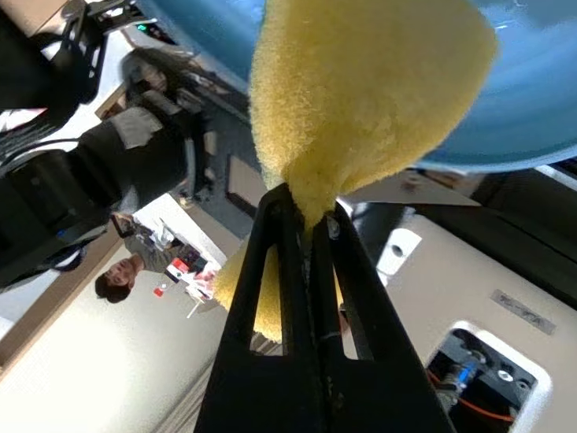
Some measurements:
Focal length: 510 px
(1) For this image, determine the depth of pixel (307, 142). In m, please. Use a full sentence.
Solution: Pixel (307, 142) has a depth from the camera of 0.116 m.
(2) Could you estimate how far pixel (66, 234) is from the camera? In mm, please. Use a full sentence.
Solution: From the lens, pixel (66, 234) is about 382 mm away.
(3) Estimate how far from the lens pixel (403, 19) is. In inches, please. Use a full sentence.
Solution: The camera is separated from pixel (403, 19) by 4.6 in.
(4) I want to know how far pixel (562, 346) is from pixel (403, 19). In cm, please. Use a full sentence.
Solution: The 3D distance between pixel (562, 346) and pixel (403, 19) comes to 26.6 cm.
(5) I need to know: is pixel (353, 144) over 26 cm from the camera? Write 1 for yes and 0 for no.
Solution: 0
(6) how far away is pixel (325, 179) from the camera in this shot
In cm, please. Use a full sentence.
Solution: The camera sees pixel (325, 179) at a depth of 11.6 cm.
